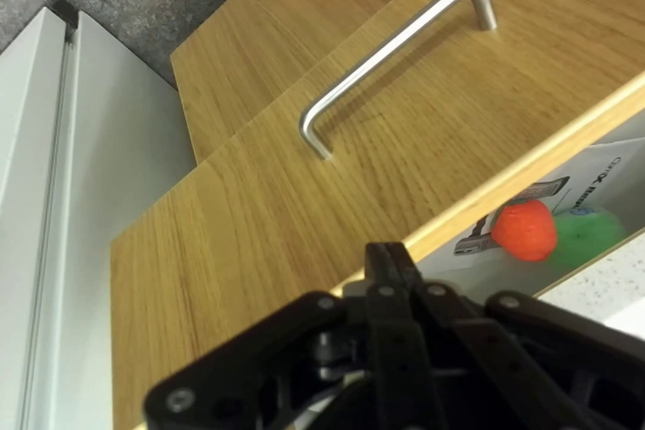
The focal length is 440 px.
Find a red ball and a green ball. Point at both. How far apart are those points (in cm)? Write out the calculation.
Red ball: at (524, 235), depth ≈ 38.3 cm
Green ball: at (590, 230), depth ≈ 39.8 cm
Offset in the image plane ≈ 6.8 cm
Depth offset = 39.8 - 38.3 = 1.5 cm
Distance = sqrt(offset in the image plane^2 + depth offset^2) = sqrt(6.8^2 + 1.5^2) = 7.0 cm
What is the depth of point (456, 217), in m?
0.181
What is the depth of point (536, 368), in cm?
8.8
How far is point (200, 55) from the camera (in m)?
0.721
